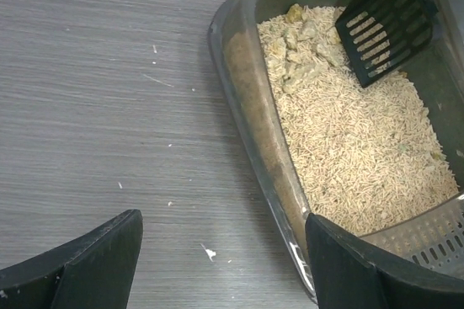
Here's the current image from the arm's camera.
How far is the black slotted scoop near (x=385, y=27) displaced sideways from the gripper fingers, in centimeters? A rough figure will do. 18 centimeters right.
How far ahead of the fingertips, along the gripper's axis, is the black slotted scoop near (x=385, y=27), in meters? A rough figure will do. ~0.28 meters.
